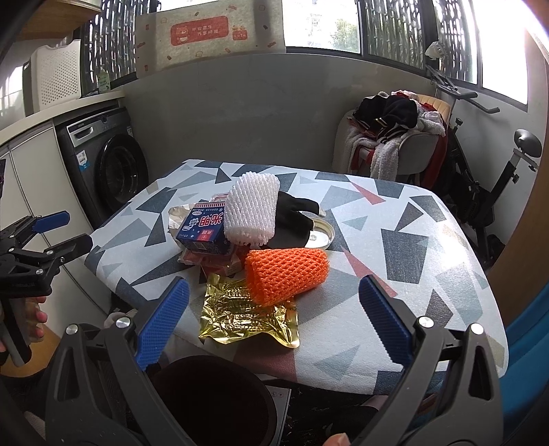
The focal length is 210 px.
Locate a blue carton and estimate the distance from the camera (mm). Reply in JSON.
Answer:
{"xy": [202, 232], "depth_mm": 309}

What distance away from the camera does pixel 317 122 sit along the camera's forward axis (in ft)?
4.099

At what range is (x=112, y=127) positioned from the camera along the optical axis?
795 mm

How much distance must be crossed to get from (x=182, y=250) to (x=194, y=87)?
110.1 cm

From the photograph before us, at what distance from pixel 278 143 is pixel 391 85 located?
94.6 centimetres

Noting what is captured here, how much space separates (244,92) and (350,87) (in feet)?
2.219

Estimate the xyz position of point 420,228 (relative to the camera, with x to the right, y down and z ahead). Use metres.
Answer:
(0.331, 0.019, 0.398)

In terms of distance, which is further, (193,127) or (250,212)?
(193,127)

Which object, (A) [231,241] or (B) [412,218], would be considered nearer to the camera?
(A) [231,241]

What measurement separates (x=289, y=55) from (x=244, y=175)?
1.112m

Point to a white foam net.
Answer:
(252, 209)

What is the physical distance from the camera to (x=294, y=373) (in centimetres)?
20.6

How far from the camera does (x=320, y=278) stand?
0.287 m

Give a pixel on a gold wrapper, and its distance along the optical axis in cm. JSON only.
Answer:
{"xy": [247, 317], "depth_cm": 24.9}

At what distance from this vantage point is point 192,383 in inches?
14.32

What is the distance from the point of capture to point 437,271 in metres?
0.295

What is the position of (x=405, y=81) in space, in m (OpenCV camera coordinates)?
(0.957, -1.015, 1.081)

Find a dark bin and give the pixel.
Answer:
(213, 398)

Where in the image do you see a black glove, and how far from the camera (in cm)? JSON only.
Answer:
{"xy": [292, 220], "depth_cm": 34.3}

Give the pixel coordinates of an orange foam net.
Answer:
(287, 274)

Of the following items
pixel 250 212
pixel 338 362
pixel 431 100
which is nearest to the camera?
pixel 338 362

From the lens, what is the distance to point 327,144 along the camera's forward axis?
1.347 m

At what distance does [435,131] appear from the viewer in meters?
0.761
